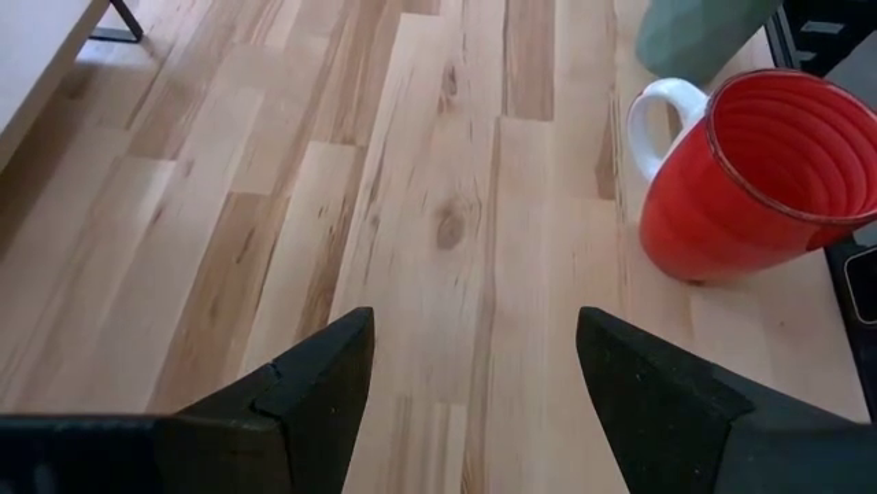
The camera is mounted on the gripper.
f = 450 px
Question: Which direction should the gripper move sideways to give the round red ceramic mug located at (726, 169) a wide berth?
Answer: left

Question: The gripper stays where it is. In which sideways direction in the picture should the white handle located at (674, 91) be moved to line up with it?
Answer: left

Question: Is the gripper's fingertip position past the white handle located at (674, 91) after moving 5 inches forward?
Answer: no

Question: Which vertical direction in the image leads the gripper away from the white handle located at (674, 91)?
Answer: down

